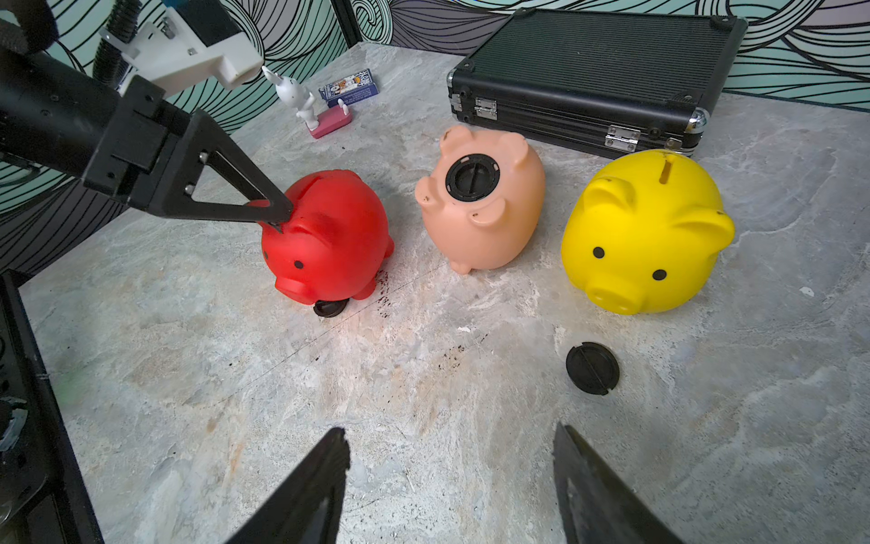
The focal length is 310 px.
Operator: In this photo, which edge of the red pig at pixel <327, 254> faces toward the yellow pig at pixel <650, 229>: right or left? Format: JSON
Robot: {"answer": "right"}
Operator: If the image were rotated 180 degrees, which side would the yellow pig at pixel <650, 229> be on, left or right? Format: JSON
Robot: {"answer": "left"}
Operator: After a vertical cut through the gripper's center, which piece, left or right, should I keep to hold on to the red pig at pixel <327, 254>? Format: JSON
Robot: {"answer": "left"}
